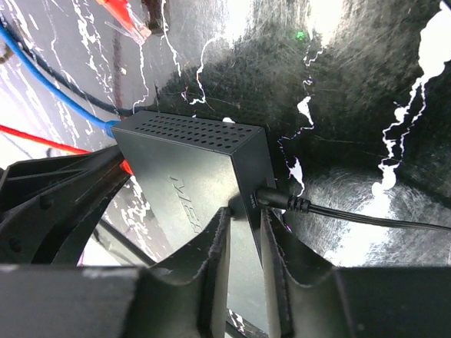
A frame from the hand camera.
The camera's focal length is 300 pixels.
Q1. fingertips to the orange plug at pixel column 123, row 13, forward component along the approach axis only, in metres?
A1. Around 0.061 metres.

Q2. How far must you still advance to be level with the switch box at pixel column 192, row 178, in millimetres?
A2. Around 17 millimetres.

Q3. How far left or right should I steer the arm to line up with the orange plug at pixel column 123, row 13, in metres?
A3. Left 0.055 metres.

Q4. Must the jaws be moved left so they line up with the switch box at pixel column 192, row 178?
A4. Yes.

